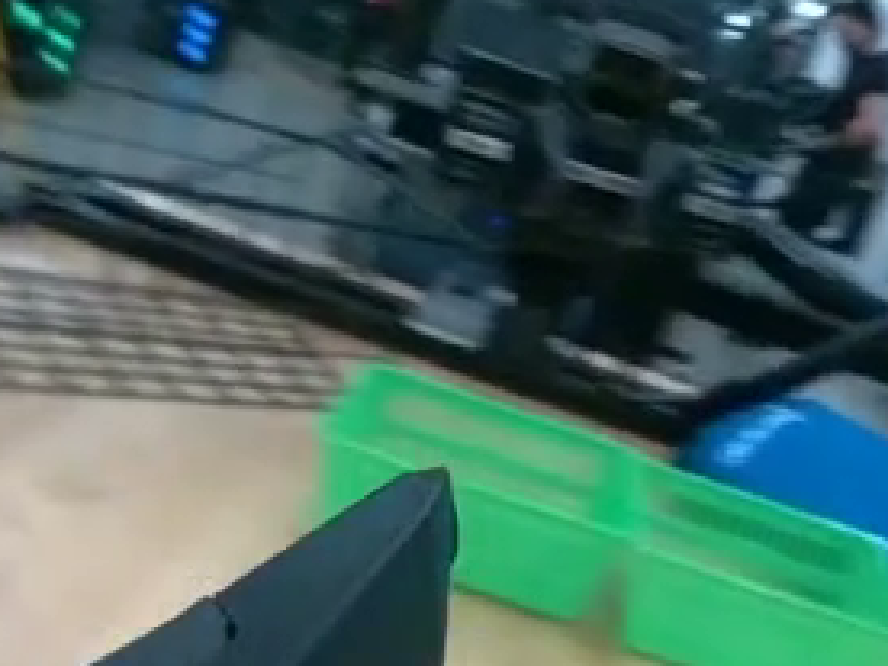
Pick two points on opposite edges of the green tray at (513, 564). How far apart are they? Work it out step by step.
Physical size ≈ 14.3 cm
Edges: (323, 442), (625, 542)
Size in the image = √((625 − 323)² + (542 − 442)²) = 318 px
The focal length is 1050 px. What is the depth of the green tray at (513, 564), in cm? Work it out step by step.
Distance = focal length × physical size ÷ size in the image = 1050 × 14.3 ÷ 318 = 47.2 cm
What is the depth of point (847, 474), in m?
0.689
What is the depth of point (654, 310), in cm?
122.7
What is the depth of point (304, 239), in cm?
90.1
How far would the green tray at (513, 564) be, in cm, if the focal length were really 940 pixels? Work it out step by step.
Distance = focal length × physical size ÷ size in the image = 940 × 14.3 ÷ 318 = 42.3 cm
